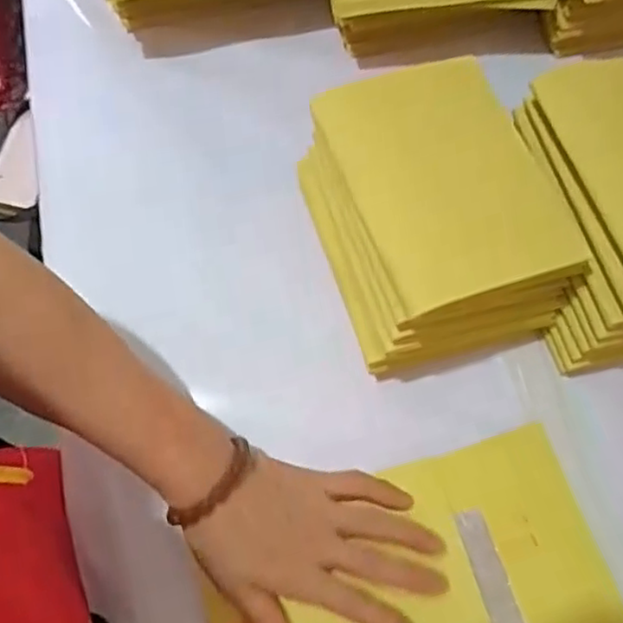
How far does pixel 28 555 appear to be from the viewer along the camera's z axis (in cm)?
24.9

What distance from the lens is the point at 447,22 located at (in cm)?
51.2

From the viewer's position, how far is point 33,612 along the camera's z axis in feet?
0.78

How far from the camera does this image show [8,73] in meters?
1.66

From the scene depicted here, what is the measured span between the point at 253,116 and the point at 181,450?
10.69 inches

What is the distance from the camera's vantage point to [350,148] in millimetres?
399

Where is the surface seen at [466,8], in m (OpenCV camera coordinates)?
(0.116, -0.226, 0.491)

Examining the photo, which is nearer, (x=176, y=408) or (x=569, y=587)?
(x=176, y=408)

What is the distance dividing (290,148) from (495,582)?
33.4 centimetres

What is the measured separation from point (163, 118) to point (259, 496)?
0.31 meters

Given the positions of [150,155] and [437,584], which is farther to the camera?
[150,155]

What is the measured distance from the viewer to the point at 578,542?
1.311ft

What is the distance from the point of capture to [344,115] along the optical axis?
39.8 cm

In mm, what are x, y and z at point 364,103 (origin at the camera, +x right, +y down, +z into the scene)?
(32, -125, 396)

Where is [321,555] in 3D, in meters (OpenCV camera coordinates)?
(0.006, 0.138, 0.371)

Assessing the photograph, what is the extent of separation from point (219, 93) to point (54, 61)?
16.2 centimetres

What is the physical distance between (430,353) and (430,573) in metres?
0.13

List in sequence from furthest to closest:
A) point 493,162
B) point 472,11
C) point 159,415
point 472,11 > point 493,162 > point 159,415

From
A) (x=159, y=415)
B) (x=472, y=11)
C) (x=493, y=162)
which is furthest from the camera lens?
(x=472, y=11)

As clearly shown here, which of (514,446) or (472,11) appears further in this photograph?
(472,11)

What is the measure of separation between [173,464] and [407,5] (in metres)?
0.36

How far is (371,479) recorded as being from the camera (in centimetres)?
39.7

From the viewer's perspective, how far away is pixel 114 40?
547 mm
